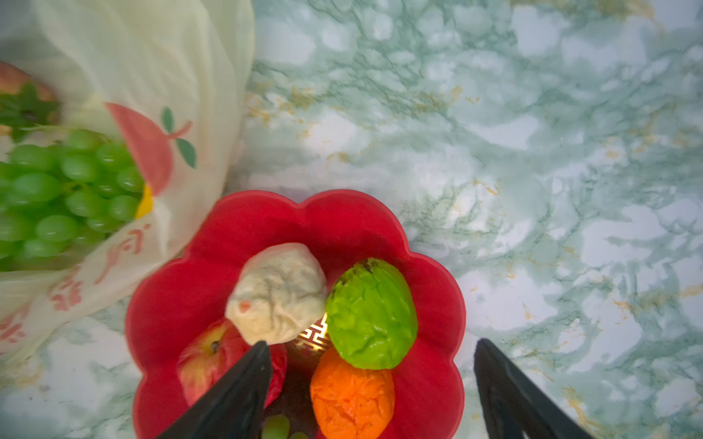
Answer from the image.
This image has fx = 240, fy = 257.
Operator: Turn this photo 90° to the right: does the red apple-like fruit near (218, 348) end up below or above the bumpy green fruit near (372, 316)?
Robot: Above.
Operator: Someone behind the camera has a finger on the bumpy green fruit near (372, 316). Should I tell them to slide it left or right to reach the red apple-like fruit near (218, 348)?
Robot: Left.
